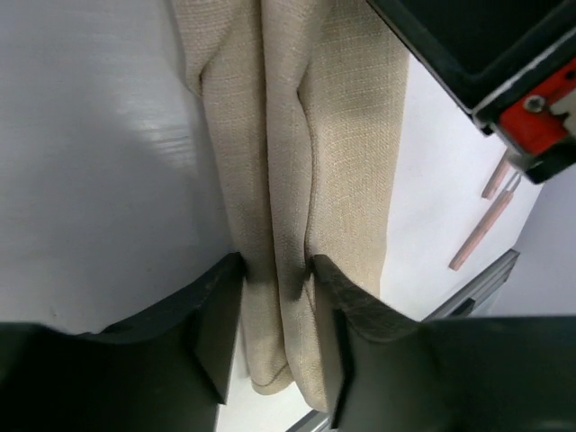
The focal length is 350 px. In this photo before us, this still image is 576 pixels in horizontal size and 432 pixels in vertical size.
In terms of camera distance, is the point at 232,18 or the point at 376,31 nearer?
the point at 232,18

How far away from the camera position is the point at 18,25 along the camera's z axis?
7.6 cm

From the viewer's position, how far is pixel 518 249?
66.8 cm

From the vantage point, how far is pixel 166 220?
0.120m

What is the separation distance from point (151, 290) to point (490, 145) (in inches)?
12.22

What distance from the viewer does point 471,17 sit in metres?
0.061

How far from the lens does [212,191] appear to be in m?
0.129

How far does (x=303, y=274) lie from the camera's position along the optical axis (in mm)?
156

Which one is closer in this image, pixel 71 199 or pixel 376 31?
pixel 71 199

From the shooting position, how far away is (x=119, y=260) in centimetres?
11.5

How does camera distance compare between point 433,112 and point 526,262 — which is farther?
point 526,262

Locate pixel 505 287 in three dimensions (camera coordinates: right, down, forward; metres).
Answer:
(0.434, 0.134, 0.705)

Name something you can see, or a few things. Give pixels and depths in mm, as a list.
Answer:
- utensils [478,232]: 397 mm

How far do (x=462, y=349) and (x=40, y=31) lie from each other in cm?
10.1

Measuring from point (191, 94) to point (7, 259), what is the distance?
68mm

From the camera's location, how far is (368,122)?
0.469 feet

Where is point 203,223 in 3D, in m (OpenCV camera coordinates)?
(-0.033, 0.001, 0.132)
